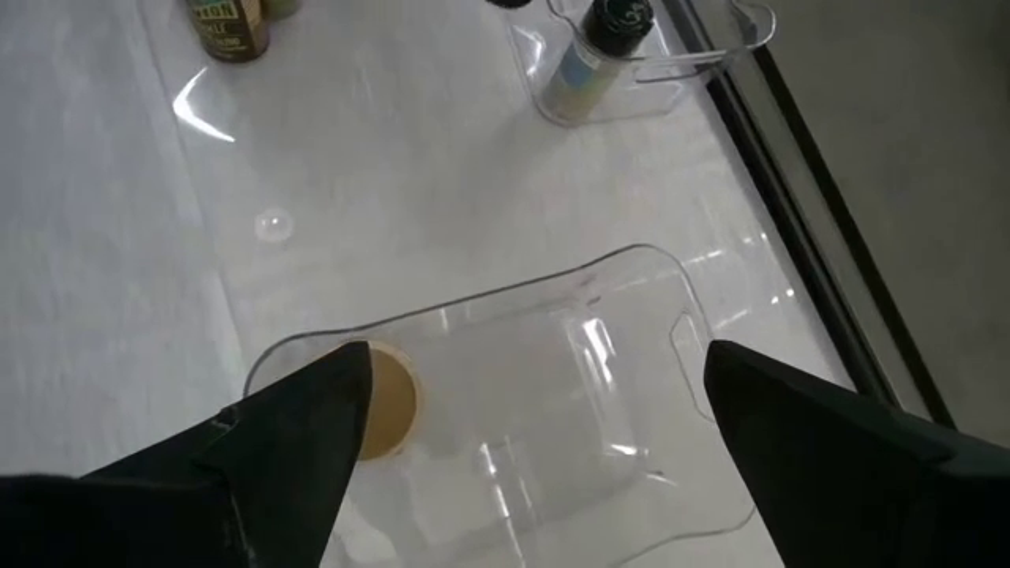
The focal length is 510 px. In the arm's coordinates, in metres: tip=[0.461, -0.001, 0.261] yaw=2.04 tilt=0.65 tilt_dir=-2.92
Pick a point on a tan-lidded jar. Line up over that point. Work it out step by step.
Tan-lidded jar: at (385, 404)
Spot straight below the gripper: (445, 409)
Error right in the image ≈ -0.039 m
Error up in the image ≈ -0.002 m
Image right, in the arm's axes = (cos(yaw), sin(yaw)) = (cos(2.04), sin(2.04)) = (-0.452, 0.892)
Image up, in the arm's axes = (-sin(yaw), cos(yaw)) = (-0.892, -0.452)
Move = error right · image right + error up · image up = -0.039 · (-0.452, 0.892) + (-0.002) · (-0.892, -0.452) = (0.019, -0.034) m
Target = tip + move = (0.461, -0.001) + (0.019, -0.034) = (0.480, -0.035) m
Length of the move = √(0.019² + (-0.034)²) = 0.039 m
Lined up before moving (within 0.02 m)? 0.039 ≥ 0.02, so no
